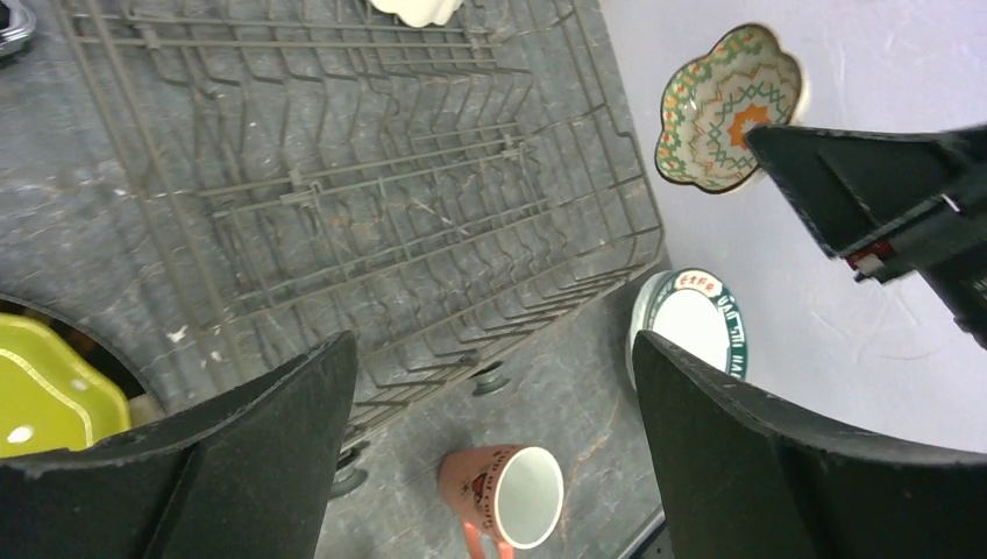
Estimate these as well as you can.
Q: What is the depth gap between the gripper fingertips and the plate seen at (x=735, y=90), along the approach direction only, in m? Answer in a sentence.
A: Depth-wise, along the approach, the plate seen at (x=735, y=90) lies in front of the fingers by 0.178 m.
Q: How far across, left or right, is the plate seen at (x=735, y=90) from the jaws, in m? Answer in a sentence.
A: With respect to the gripper tips, the lateral displacement of the plate seen at (x=735, y=90) is 0.133 m right.
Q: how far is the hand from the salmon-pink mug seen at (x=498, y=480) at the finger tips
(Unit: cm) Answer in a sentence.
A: The salmon-pink mug seen at (x=498, y=480) sits 22.9 cm from the gripper's fingertips.
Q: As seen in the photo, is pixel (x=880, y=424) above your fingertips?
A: No.
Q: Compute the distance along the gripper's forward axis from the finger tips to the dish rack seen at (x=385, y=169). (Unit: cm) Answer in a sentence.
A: Measured along the approach axis, the fingertips are short of the dish rack seen at (x=385, y=169) by 26.3 cm.
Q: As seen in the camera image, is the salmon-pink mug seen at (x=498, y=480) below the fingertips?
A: Yes.
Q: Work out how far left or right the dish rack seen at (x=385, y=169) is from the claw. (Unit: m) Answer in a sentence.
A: Relative to the jaws, the side-to-side position of the dish rack seen at (x=385, y=169) is 0.094 m left.
